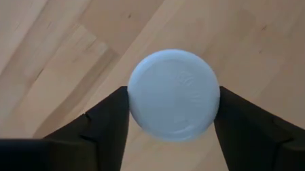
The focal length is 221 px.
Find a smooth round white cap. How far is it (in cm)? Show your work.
Position in the image: (174, 95)
Endpoints: (128, 95), (219, 95)
Size in the image = 219 - 128 = 91 px
Physical size ≈ 3.9 cm
Distance = focal length * physical size / size in the image = 221 * 3.9 / 91 = 9.5 cm
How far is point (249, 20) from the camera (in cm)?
15.1
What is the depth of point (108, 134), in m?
0.069
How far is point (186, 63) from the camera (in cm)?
9.3
